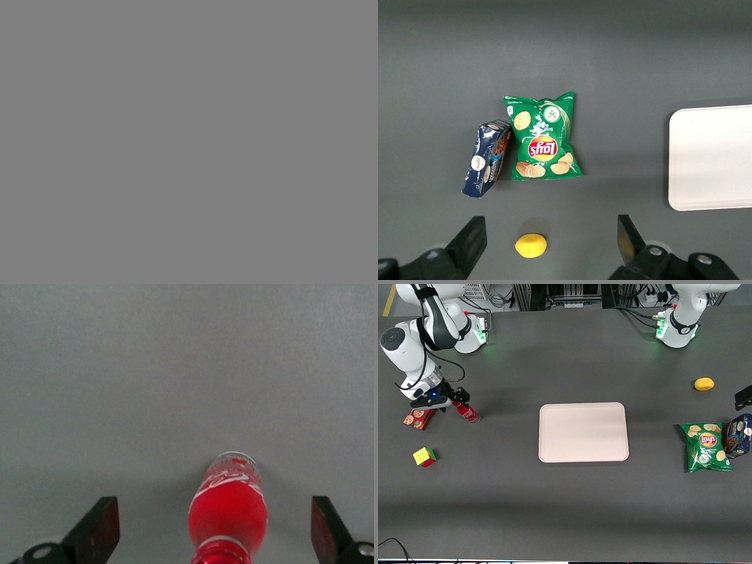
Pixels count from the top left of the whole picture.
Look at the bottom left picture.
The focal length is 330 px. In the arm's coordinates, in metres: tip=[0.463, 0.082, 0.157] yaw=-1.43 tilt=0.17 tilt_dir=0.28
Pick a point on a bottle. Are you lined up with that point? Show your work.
Bottle: at (228, 514)
Where the gripper would land: (223, 465)
Gap right in the image: about 0.006 m
Gap up in the image: about -0.017 m
Image right, in the arm's axes = (cos(yaw), sin(yaw)) = (cos(-1.43), sin(-1.43)) = (0.140, -0.990)
Image up, in the arm's axes = (-sin(yaw), cos(yaw)) = (0.990, 0.140)
Move = gap right * image right + gap up * image up = 0.006 * (0.140, -0.990) + (-0.017) * (0.990, 0.140) = (-0.016, -0.008) m
Goal = tip + move = (0.463, 0.082) + (-0.016, -0.008) = (0.447, 0.074) m
Length of the move = sqrt((-0.016)^2 + (-0.008)^2) = 0.018 m
Lined up (within 0.02 m)? 0.018 < 0.02, so yes
